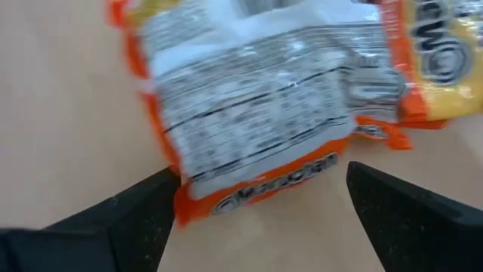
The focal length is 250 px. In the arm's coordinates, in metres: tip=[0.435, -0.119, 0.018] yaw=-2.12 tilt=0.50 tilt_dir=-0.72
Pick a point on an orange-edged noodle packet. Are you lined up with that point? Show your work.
Orange-edged noodle packet: pixel (256, 113)
Where the gripper would land: (264, 178)
Error right in the image ≈ -0.006 m
Error up in the image ≈ 0.025 m
Image right, in the arm's axes = (cos(yaw), sin(yaw)) = (cos(-2.12), sin(-2.12)) = (-0.522, -0.853)
Image up, in the arm's axes = (-sin(yaw), cos(yaw)) = (0.853, -0.522)
Move = error right * image right + error up * image up = -0.006 * (-0.522, -0.853) + 0.025 * (0.853, -0.522) = (0.024, -0.008) m
Target = tip + move = (0.435, -0.119) + (0.024, -0.008) = (0.459, -0.127) m
Distance to move = sqrt(0.024^2 + (-0.008)^2) = 0.025 m
Lined up (within 0.02 m)? 0.025 >= 0.02, so no
